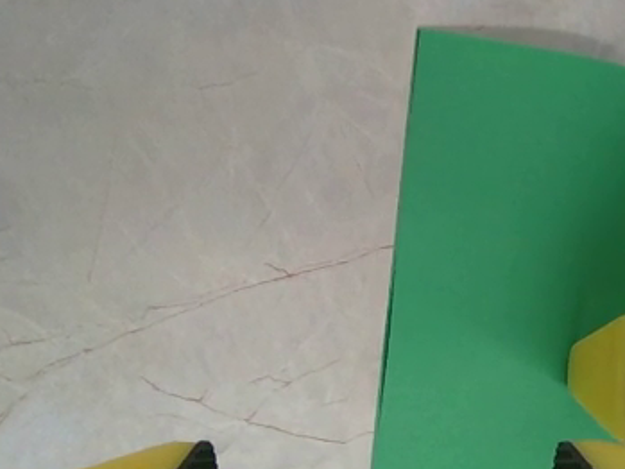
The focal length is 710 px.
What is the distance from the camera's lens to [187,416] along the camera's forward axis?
182mm

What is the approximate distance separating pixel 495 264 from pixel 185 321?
0.332 feet

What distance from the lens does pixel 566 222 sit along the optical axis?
0.238 meters

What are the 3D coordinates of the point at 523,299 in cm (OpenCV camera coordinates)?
(7.1, 2.2, 23.0)

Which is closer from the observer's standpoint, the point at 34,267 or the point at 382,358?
the point at 34,267

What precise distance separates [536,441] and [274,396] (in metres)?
0.097

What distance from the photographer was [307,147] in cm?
19.5

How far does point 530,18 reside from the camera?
0.754 feet

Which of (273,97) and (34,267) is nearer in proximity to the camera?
(34,267)

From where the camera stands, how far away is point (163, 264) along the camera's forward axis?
0.587ft

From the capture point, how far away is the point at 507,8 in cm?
22.5

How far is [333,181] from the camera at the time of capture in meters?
0.199

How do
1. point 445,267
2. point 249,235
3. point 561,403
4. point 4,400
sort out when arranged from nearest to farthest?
point 4,400
point 249,235
point 445,267
point 561,403

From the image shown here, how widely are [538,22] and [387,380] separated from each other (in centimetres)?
13.0

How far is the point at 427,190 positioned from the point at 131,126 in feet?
0.290

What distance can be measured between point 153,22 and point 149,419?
0.322 ft

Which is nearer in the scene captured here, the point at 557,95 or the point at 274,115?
the point at 274,115

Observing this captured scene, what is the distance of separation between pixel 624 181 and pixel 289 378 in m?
0.145

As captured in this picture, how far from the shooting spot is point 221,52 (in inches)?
7.25

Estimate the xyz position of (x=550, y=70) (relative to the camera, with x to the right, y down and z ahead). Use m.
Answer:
(0.081, -0.056, 0.232)

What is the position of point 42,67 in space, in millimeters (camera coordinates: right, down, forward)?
(-62, -39, 166)

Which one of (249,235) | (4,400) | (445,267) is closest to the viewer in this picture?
(4,400)

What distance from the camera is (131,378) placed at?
176 millimetres
